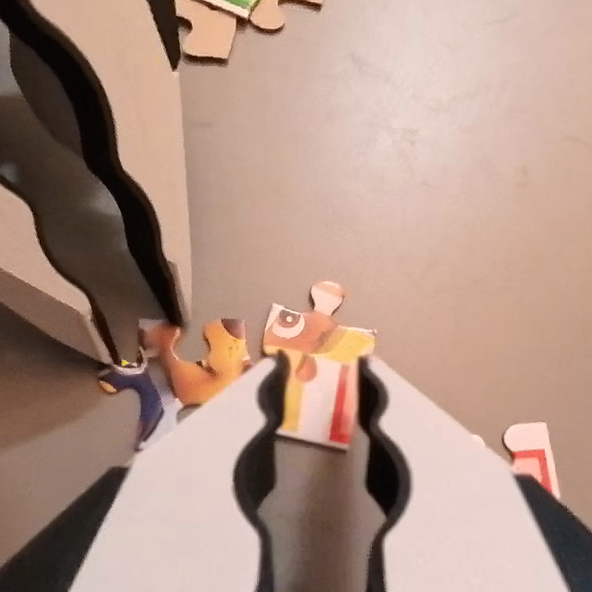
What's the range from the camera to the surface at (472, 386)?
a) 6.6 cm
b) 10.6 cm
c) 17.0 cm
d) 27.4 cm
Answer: c)
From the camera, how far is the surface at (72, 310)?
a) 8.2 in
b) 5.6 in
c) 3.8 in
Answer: b)
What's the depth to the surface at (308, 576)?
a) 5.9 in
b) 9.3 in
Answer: a)
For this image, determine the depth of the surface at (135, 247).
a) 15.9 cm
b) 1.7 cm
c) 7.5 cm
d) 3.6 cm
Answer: a)
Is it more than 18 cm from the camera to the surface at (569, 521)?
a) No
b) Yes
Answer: a)
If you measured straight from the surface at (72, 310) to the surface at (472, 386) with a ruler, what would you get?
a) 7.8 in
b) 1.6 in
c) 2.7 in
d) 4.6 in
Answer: d)
